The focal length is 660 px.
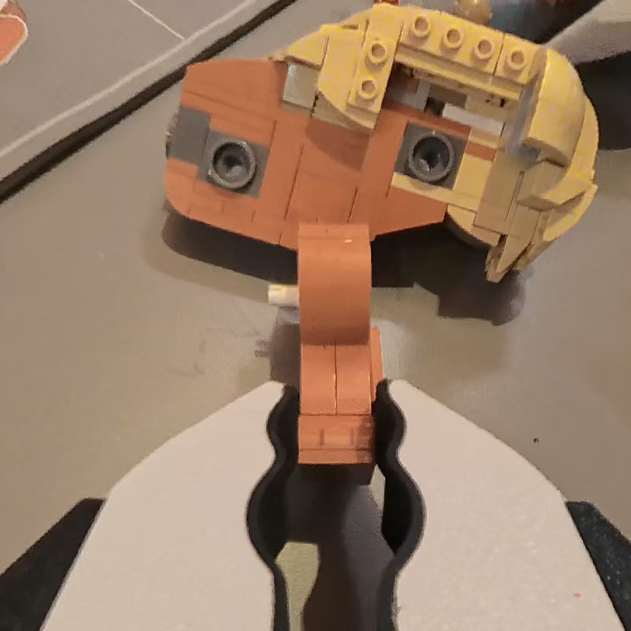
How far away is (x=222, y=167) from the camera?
18.0 cm

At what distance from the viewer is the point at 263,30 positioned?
246 mm

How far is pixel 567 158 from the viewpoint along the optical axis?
163mm

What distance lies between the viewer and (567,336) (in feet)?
0.652
